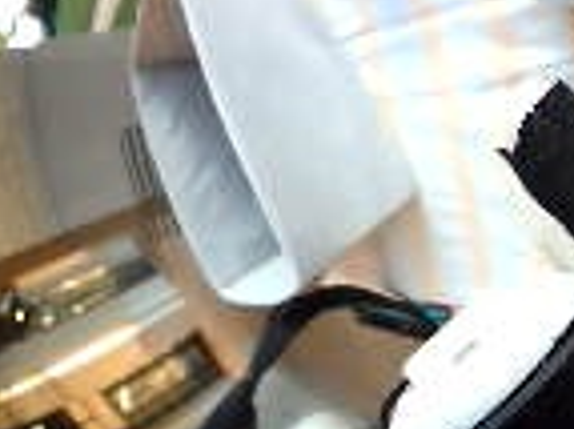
Input: Looking at this photo, what's the depth of the striped cloth at pixel (467,50), in inches? Reply in plain English.
Output: The depth of the striped cloth at pixel (467,50) is 7.5 inches.
Input: Could you estimate how far the white container at pixel (258,138) is from the camera, in inches? Reply in plain English.
Output: Measured from the camera, the white container at pixel (258,138) is 8.6 inches away.
Input: Which is the closer of the two, pixel (282,198) or pixel (399,146)? Reply in plain English.
Output: Comparing pixel (282,198) with pixel (399,146), the nearer to the camera is pixel (282,198).
Input: Find the distance between pixel (451,218) and the camera. I need it in inches. Reply in plain English.
Output: Pixel (451,218) appears at a camera distance of 10.9 inches.
Input: Does pixel (214,22) or pixel (411,118) sit farther from the camera? Reply in plain English.
Output: When pixel (214,22) and pixel (411,118) are compared by camera distance, the farther is pixel (411,118).
Input: How much further away from here is pixel (214,206) than pixel (287,78), in inches? Reply in plain English.
Output: The camera's distance to pixel (214,206) is greater than its distance to pixel (287,78) by 7.4 inches.
Input: Length of the straight line joining the striped cloth at pixel (467,50) and the white container at pixel (258,138), in inches? Reply in plain English.
Output: The vector from the striped cloth at pixel (467,50) to the white container at pixel (258,138) has a length of 7.2 inches.
